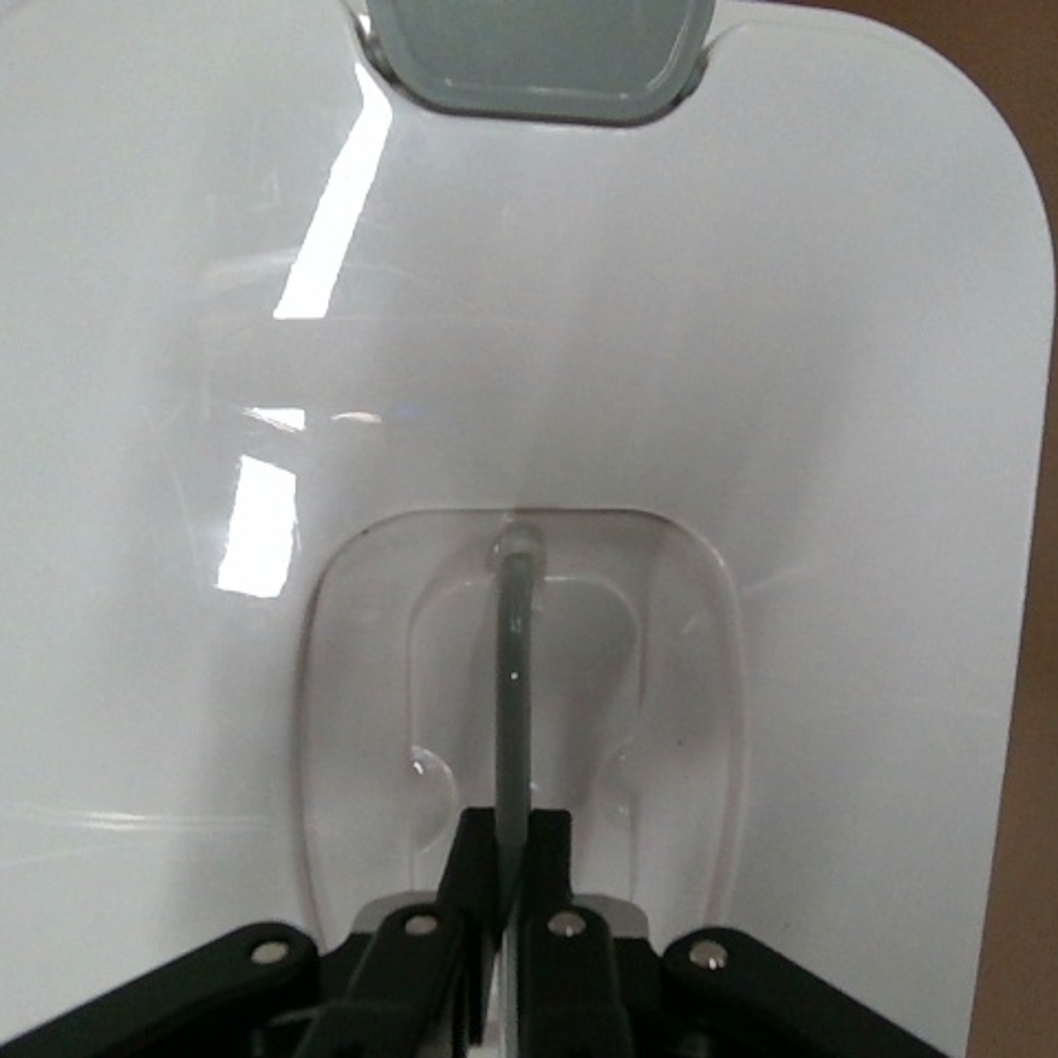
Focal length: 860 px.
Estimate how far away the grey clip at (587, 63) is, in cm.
17.7
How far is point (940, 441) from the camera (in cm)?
20.2
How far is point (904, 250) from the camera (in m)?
0.191
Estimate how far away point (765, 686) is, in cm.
21.3
